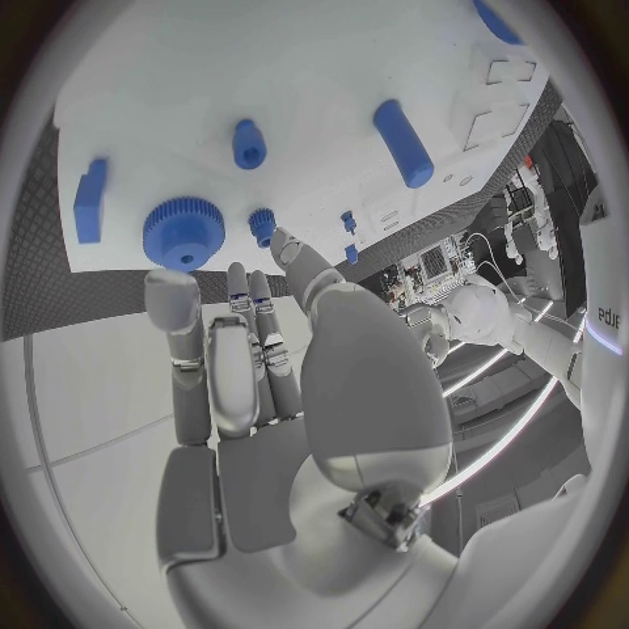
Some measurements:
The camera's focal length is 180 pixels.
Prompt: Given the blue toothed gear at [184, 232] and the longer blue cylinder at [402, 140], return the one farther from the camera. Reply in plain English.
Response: It's the blue toothed gear.

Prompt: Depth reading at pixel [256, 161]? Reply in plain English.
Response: Roughly 6.3 cm.

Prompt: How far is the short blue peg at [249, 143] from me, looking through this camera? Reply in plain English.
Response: The camera is 5.4 cm from the short blue peg at [249, 143].

